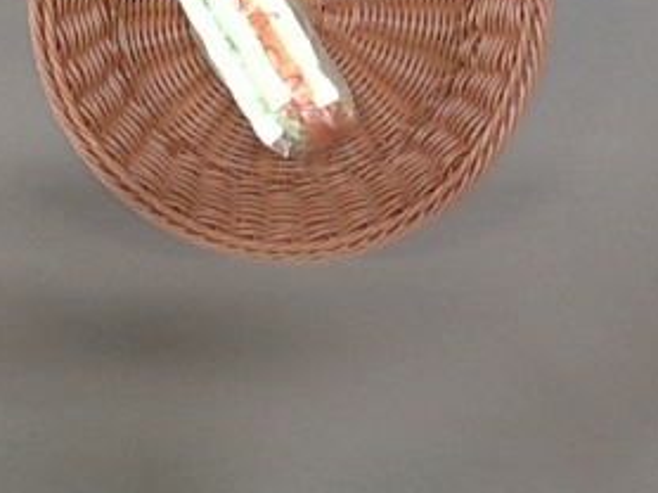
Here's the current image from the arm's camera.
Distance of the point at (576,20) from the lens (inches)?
22.6 in from the camera.
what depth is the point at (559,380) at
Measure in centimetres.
Its depth is about 65.1 cm.
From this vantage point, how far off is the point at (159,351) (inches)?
It's roughly 25.0 in from the lens.
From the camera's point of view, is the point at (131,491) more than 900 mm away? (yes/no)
No
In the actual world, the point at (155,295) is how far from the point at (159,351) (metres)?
Roughly 0.042 m.
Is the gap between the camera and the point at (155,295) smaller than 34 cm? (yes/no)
No
